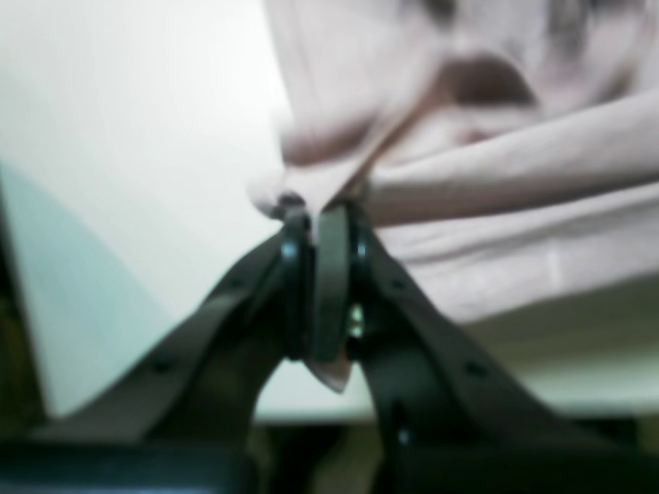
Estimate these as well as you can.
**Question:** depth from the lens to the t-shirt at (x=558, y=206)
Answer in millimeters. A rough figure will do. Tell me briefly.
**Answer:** Approximately 157 mm.

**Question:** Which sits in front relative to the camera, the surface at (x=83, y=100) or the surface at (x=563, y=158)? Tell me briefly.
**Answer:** I'd say the surface at (x=563, y=158).

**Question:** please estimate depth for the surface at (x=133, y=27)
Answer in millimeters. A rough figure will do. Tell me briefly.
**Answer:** 229 mm or so.

